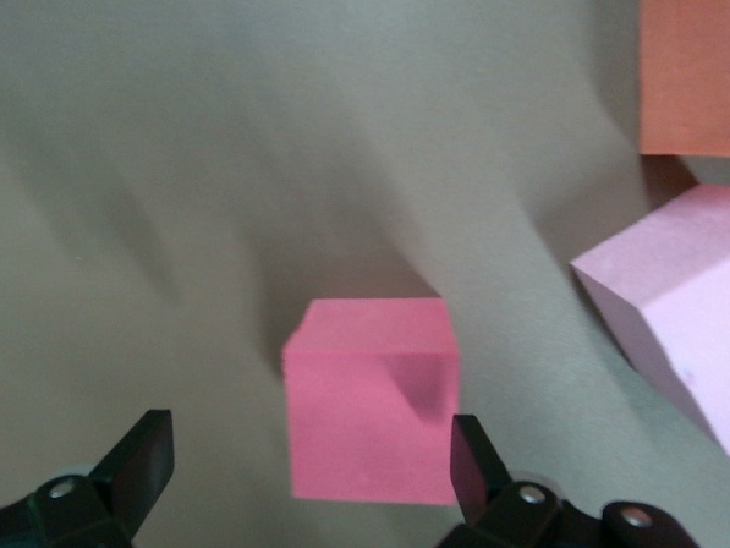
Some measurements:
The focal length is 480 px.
the pink block at (369, 363) offset from gripper (L/R) (cm; positive means left)	-2
distance from camera to the pink block at (369, 363) (cm)	16
Image-frame vertical shift to point the fingers at the pink block at (369, 363)	up
